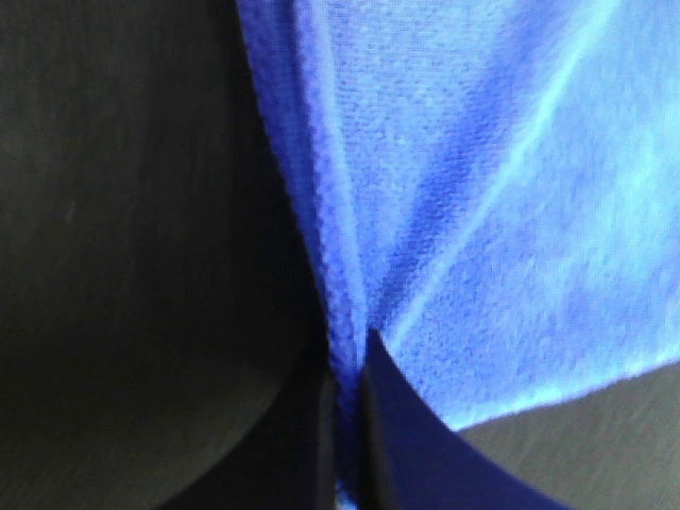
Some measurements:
**Depth reading at pixel 92,24?
1) 14.7 centimeters 2) 25.5 centimeters 3) 8.4 centimeters**
3

**Which one is closer up, pixel 154,72 or pixel 446,130?
1) pixel 154,72 2) pixel 446,130**
1

**How long would a straight line from pixel 446,130 to pixel 71,299 be?
1) 4.3 centimeters 2) 8.0 centimeters**
2

**How much distance lies between pixel 505,346 and pixel 549,190, point to point?
1) 3.9 centimeters 2) 14.5 centimeters 3) 7.5 centimeters 4) 27.8 centimeters**
1

